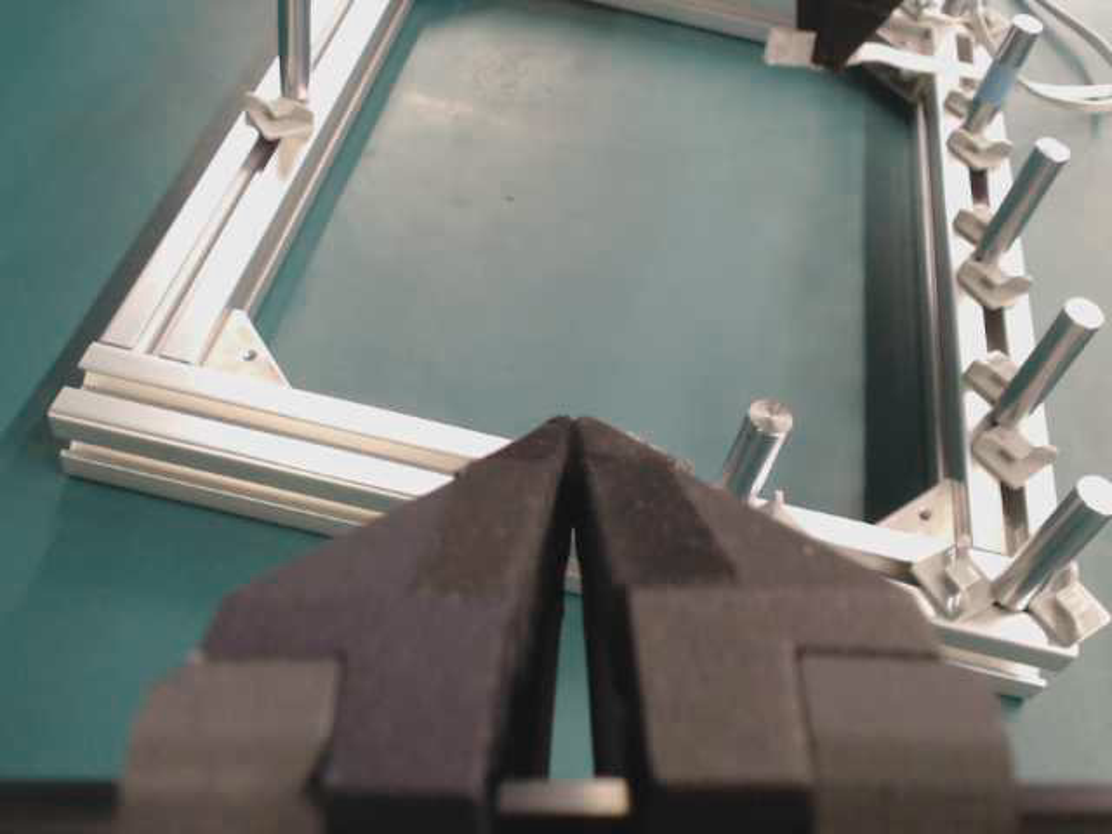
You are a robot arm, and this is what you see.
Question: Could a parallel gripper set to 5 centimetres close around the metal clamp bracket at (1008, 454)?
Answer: yes

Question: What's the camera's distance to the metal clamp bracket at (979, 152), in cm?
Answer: 45.7 centimetres

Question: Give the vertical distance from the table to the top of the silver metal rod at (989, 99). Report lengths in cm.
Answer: 8.2 centimetres

